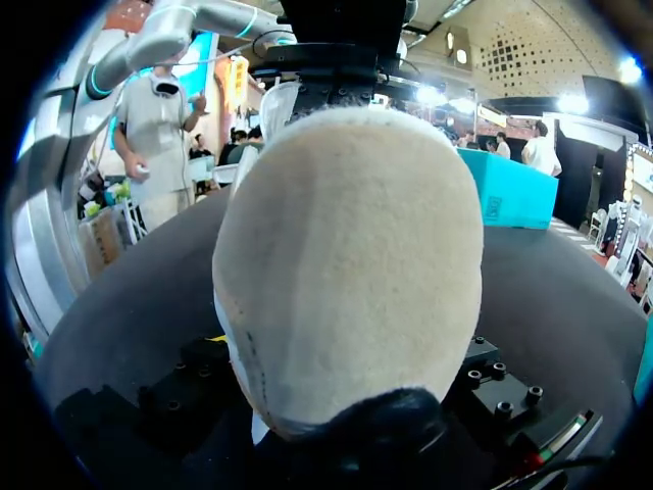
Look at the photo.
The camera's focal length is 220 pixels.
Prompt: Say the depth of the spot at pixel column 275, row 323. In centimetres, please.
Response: 4.4cm.

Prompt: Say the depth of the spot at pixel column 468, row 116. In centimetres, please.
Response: 367.3cm.

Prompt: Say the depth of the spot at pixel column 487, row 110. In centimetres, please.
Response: 353.5cm.

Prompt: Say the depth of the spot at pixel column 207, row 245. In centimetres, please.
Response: 26.0cm.

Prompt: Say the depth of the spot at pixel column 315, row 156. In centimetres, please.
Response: 4.4cm.

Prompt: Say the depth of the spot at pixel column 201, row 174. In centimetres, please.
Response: 209.5cm.

